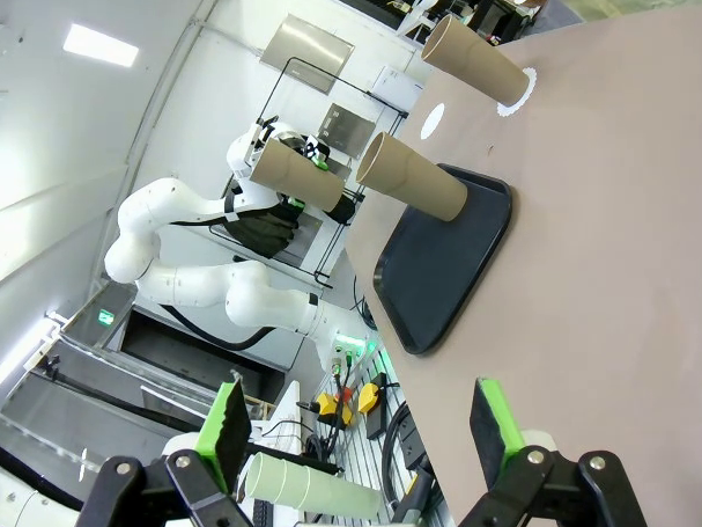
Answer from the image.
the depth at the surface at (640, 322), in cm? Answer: 27
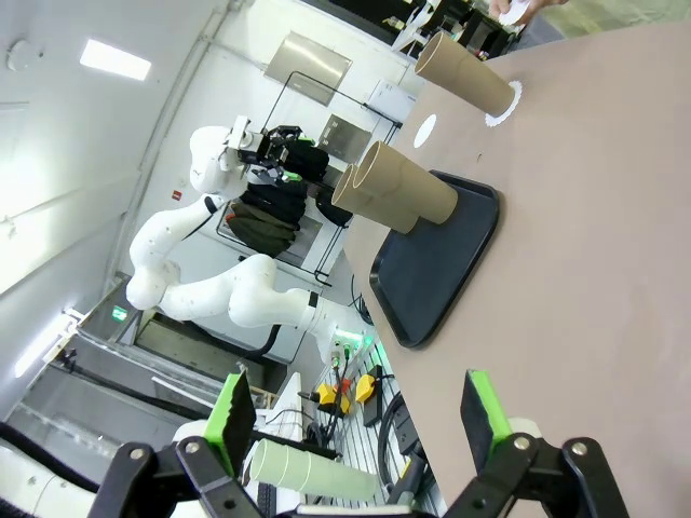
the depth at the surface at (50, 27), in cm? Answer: 145
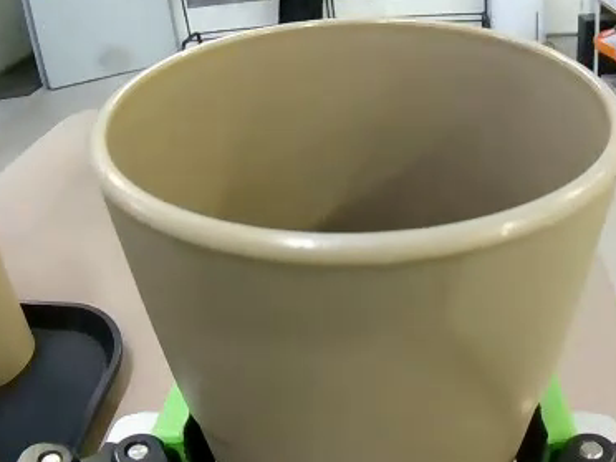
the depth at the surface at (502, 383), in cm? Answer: 8
